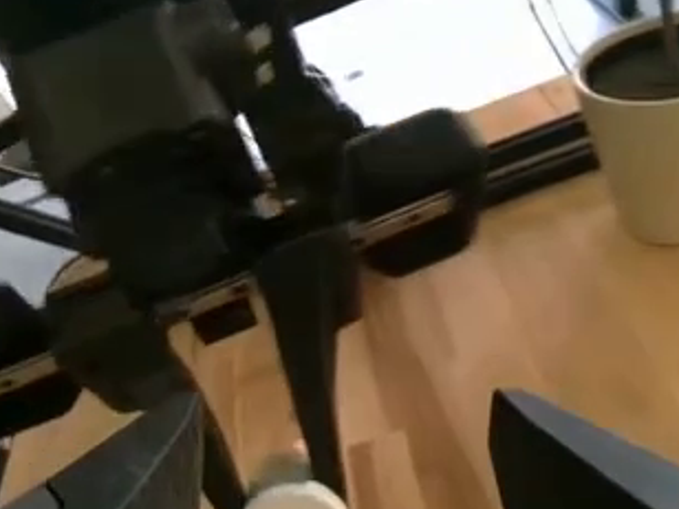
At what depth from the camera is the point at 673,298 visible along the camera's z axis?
54.4 centimetres

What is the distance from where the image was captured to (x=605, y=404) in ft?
1.609

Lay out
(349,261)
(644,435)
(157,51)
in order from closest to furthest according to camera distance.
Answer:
(157,51) < (349,261) < (644,435)

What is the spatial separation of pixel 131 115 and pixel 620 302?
1.526ft

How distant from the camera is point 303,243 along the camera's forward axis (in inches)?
8.13

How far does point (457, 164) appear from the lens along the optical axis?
0.748 ft

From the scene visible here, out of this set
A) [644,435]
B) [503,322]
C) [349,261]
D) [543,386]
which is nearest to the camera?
[349,261]

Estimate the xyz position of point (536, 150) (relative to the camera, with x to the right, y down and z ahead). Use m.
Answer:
(0.193, -0.101, 0.723)

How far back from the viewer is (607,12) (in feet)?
9.325

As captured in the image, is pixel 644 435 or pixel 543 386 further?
pixel 543 386

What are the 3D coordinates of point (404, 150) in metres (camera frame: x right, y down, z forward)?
(0.020, -0.032, 0.229)

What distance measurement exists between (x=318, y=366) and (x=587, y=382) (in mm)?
358

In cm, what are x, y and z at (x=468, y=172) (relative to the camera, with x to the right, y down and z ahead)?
(4.0, -2.5, 22.9)

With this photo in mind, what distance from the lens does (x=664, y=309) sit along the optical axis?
53.7 cm

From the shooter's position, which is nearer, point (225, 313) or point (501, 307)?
point (225, 313)

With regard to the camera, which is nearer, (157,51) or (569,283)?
(157,51)

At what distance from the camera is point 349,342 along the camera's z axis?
613 millimetres

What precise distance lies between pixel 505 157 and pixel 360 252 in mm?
517

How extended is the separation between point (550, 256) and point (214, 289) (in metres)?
0.464

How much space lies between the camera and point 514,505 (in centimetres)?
9.7

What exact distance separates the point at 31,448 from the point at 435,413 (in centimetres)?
38.0

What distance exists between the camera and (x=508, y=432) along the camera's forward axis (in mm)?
103
